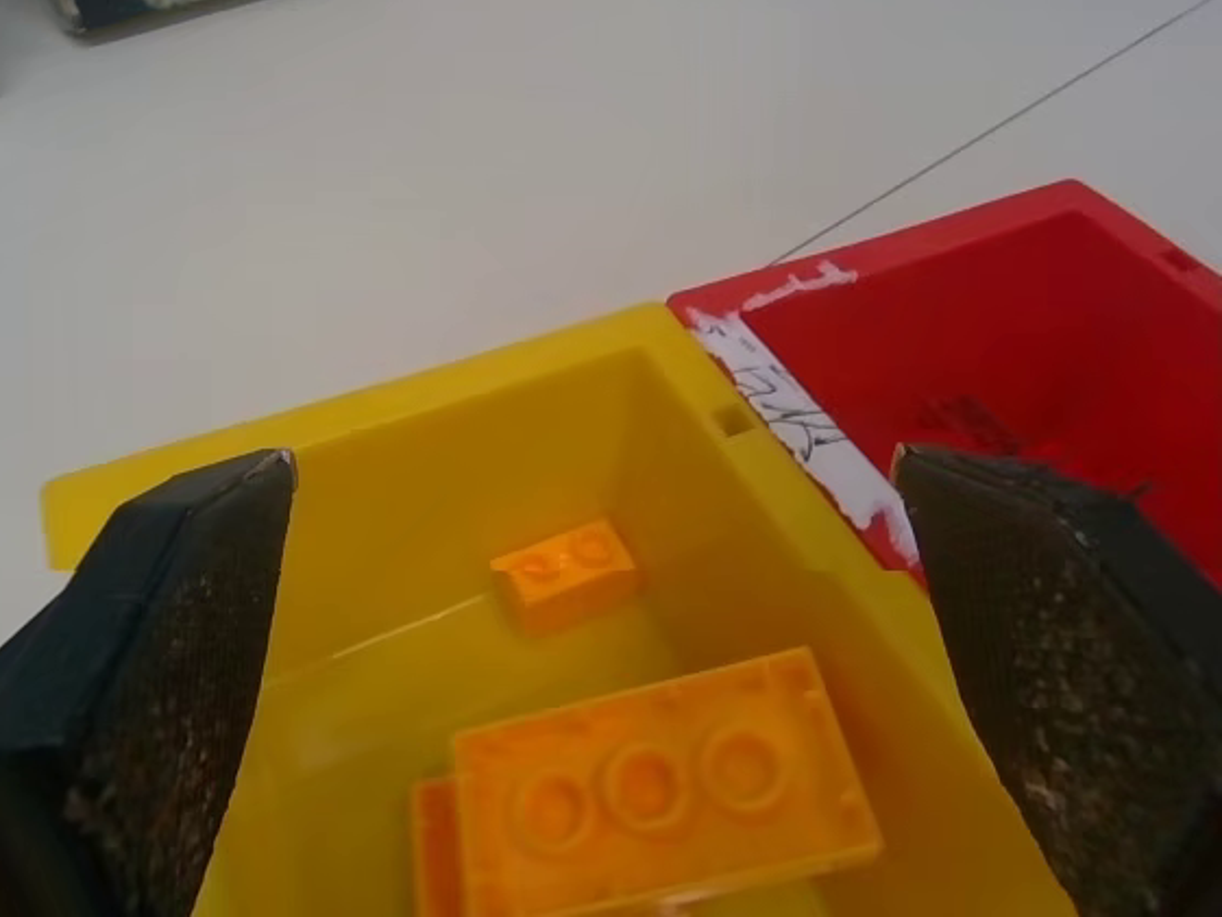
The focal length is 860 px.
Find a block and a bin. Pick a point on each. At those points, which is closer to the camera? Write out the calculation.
Block: pixel (706, 785), depth: about 13.9 cm
Bin: pixel (347, 741), depth: about 19.0 cm
Comparison: 13.9 < 19.0
Closer to the camera: block
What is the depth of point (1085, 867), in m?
0.069
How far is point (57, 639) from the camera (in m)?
0.061
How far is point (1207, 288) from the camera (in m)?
0.189
